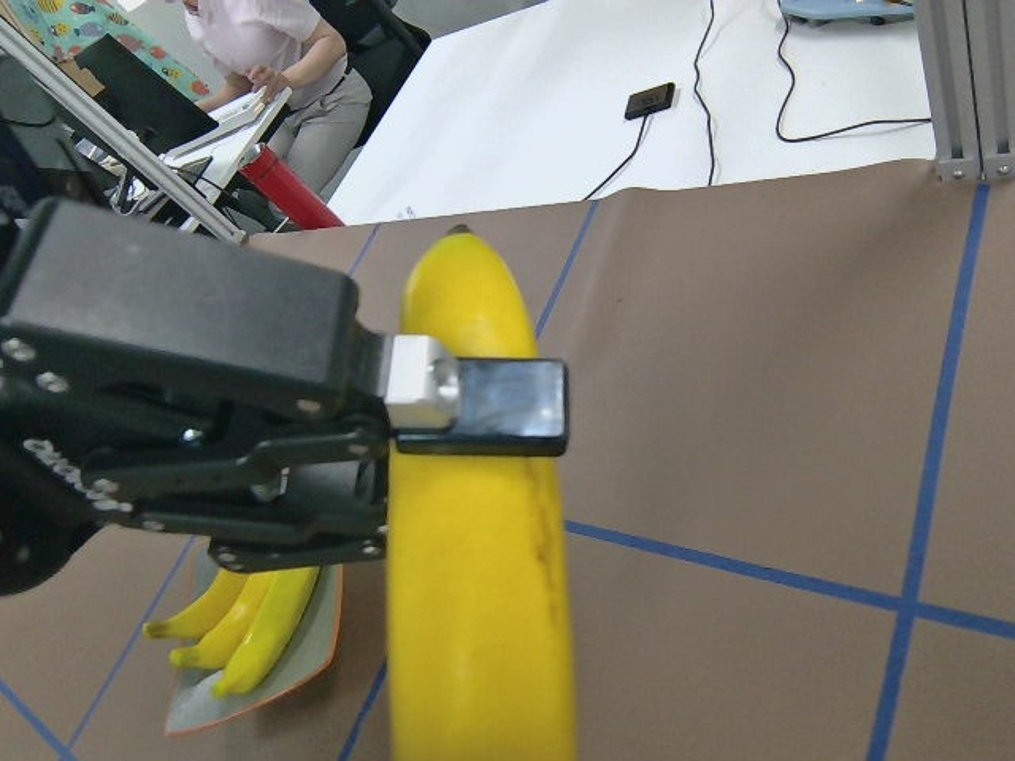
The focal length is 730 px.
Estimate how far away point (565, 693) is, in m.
0.15
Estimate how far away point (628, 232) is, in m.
0.82
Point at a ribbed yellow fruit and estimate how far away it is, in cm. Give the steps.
Pixel: (213, 650)
Edge pixels: (188, 667), (267, 590)
Span in pixels = sqrt((267 - 188)**2 + (667 - 590)**2) = 110 px
True span ~ 10.3 cm
Depth = focal length * true span / span in pixels = 730 * 10.3 / 110 = 68.4 cm
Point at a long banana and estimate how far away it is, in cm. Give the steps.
Pixel: (287, 598)
Edge pixels: (252, 624), (288, 644)
Span in pixels = sqrt((288 - 252)**2 + (644 - 624)**2) = 41 px
True span ~ 3.9 cm
Depth = focal length * true span / span in pixels = 730 * 3.9 / 41 = 69.4 cm
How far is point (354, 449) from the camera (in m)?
0.17
